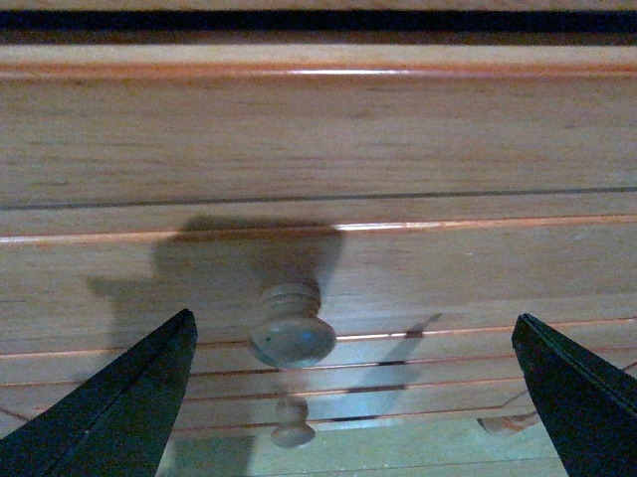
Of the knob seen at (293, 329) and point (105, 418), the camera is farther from the knob seen at (293, 329).
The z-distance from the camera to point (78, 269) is 94 mm.
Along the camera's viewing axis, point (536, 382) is 91 mm out.
